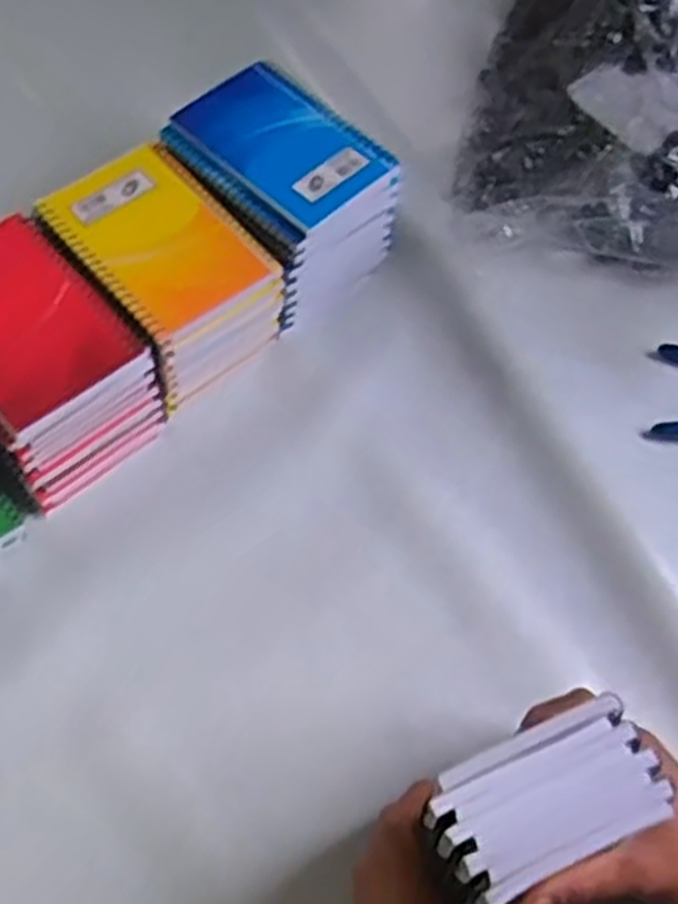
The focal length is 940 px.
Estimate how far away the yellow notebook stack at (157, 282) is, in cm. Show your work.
Opposite edges: (107, 163), (243, 365)
True span ≈ 15.2 cm
Span in the image = sqrt((243 - 107)^2 + (365 - 163)^2) = 244 px
Depth = focal length * true span / span in the image = 940 * 15.2 / 244 = 58.6 cm
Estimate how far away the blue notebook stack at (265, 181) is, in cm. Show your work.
Opposite edges: (229, 78), (360, 280)
True span ≈ 15.9 cm
Span in the image = sqrt((360 - 229)^2 + (280 - 78)^2) = 241 px
Depth = focal length * true span / span in the image = 940 * 15.9 / 241 = 62.0 cm
